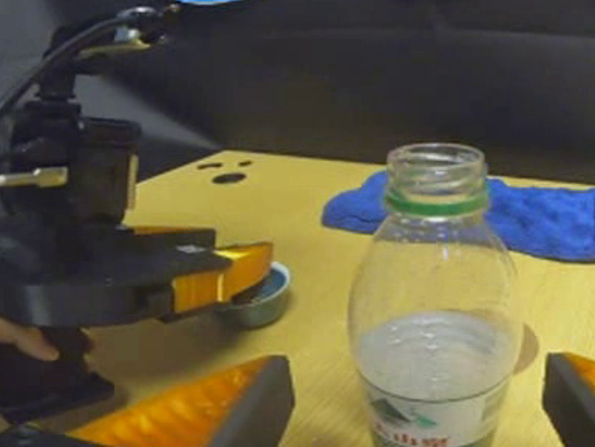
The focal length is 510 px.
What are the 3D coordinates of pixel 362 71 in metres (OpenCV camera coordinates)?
(0.088, -0.248, 0.699)

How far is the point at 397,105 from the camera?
27.89 inches

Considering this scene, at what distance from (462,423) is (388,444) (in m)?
0.046

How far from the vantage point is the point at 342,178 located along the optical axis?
76.0 cm

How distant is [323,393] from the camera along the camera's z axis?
352 mm

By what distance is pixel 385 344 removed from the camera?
19.0 centimetres

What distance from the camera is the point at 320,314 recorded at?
0.455 m

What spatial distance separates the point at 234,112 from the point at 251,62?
0.119m

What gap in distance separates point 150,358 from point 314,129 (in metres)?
0.518

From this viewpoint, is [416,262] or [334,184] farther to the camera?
[334,184]

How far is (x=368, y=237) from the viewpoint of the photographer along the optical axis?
582 millimetres

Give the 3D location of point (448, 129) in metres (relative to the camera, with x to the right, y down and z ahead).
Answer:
(0.212, -0.155, 0.689)

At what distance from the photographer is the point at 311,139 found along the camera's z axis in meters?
0.832

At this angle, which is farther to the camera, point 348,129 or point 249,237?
point 348,129

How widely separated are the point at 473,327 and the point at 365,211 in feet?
1.462

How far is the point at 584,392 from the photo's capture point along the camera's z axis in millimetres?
111

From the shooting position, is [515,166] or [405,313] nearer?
[405,313]

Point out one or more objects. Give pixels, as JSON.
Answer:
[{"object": "water bottle", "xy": [435, 314]}]
